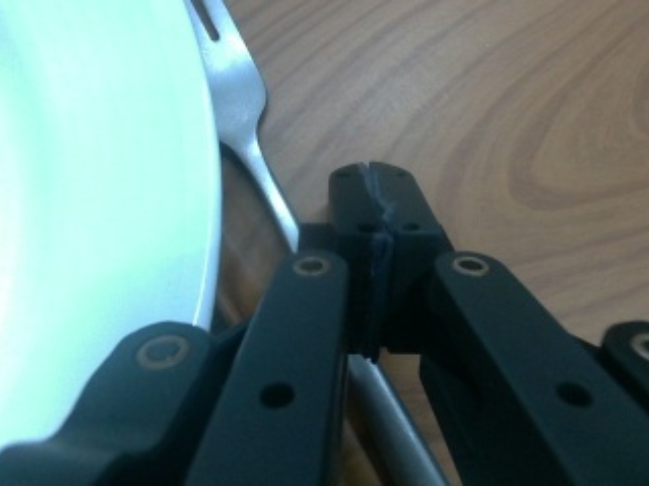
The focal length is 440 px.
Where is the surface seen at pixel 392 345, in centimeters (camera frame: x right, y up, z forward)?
(1.4, -2.1, 8.9)

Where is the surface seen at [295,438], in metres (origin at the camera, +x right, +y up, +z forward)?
(-0.003, -0.021, 0.047)

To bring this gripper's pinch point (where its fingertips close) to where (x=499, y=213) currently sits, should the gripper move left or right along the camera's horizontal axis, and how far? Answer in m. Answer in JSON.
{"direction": "right", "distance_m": 0.039}

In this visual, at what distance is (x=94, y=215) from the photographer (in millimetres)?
79

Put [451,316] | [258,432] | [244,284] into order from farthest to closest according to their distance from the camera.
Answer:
[244,284] → [451,316] → [258,432]

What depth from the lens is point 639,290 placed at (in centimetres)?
11.9

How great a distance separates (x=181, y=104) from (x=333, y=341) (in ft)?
0.162

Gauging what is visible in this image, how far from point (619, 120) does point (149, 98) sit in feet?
0.405

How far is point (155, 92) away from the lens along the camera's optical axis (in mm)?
79

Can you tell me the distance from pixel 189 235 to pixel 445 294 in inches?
1.76

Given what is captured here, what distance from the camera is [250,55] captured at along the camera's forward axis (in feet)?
0.351

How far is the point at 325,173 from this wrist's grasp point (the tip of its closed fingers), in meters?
0.015

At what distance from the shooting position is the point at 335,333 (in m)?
0.063

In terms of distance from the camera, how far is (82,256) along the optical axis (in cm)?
8.0

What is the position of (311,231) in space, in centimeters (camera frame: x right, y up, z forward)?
(-0.3, 0.2, 9.0)

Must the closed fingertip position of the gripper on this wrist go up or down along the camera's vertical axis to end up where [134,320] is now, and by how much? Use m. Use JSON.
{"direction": "down", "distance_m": 0.018}

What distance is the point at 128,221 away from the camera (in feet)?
0.256

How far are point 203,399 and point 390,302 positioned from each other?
0.040 m

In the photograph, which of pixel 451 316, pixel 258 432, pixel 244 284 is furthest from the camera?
pixel 244 284

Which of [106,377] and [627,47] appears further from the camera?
[627,47]

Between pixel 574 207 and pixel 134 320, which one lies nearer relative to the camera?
pixel 134 320

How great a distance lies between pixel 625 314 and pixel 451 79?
0.080 m

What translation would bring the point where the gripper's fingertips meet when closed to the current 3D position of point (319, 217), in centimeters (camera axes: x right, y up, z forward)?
(-0.9, 0.2, 0.2)

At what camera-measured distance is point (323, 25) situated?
0.373 ft

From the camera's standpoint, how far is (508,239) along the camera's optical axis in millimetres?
115

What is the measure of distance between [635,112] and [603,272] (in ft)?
0.157
